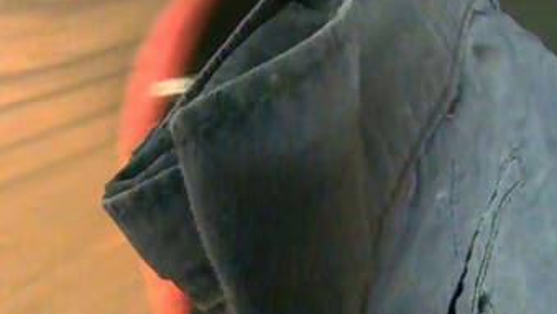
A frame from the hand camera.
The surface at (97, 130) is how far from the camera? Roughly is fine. 25 centimeters.
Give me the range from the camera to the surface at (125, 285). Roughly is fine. 24 centimeters.
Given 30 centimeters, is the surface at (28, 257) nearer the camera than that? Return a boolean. True
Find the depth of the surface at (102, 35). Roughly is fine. 26 centimeters.
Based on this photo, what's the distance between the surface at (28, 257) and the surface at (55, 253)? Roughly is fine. 1 centimeter.
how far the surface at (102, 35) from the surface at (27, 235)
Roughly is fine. 10 centimeters.
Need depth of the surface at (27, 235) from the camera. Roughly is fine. 24 centimeters.
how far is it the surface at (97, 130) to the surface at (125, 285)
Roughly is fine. 7 centimeters.
